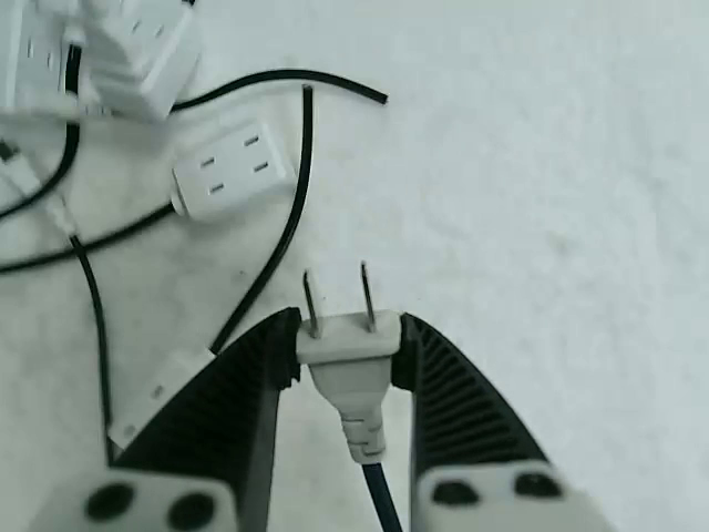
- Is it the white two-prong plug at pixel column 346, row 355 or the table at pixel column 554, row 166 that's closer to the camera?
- the white two-prong plug
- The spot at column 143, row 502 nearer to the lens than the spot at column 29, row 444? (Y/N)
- Y
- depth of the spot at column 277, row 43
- about 24.0cm
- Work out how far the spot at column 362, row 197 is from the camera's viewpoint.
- about 22.9cm
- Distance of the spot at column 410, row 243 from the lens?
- about 22.4cm
